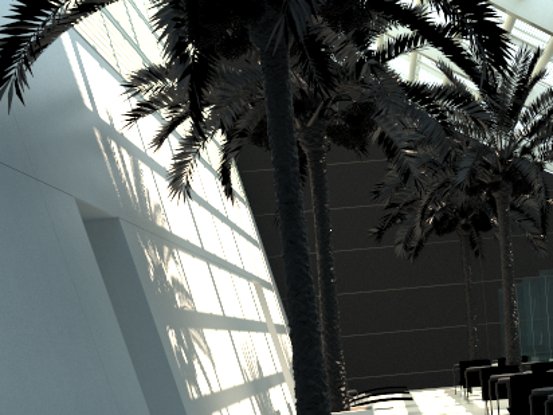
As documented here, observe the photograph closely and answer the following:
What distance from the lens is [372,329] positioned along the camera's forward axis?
34.4 meters

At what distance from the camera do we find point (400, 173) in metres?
17.6

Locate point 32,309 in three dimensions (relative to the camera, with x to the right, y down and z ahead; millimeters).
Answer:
(-1850, 791, 9301)

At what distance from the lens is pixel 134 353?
14.0m

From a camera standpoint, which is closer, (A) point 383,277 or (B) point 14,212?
(B) point 14,212

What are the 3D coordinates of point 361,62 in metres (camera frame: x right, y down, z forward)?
(0.89, -1.44, 12.55)

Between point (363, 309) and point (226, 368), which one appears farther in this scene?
point (363, 309)

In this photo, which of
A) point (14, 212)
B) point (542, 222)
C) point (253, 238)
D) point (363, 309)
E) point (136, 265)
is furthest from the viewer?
point (363, 309)

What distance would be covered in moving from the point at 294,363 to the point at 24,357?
238cm

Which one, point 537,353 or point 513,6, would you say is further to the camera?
point 537,353

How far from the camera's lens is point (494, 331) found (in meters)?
34.1

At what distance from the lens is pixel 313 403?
32.5 ft

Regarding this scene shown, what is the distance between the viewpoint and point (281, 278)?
34.8 metres

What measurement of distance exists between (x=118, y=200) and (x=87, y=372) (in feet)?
15.2

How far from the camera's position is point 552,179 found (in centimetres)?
3445

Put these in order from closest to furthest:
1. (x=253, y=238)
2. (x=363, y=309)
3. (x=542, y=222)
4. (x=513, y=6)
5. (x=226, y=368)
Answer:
(x=226, y=368) < (x=513, y=6) < (x=542, y=222) < (x=253, y=238) < (x=363, y=309)

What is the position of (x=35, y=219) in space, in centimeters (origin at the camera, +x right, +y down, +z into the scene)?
(-200, 14, 1042)

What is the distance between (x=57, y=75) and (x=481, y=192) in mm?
12069

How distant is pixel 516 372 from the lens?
2120cm

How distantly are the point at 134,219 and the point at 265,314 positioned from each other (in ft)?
48.6

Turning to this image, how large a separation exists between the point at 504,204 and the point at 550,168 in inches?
452

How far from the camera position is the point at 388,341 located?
34.4 m

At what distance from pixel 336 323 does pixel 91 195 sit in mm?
4098
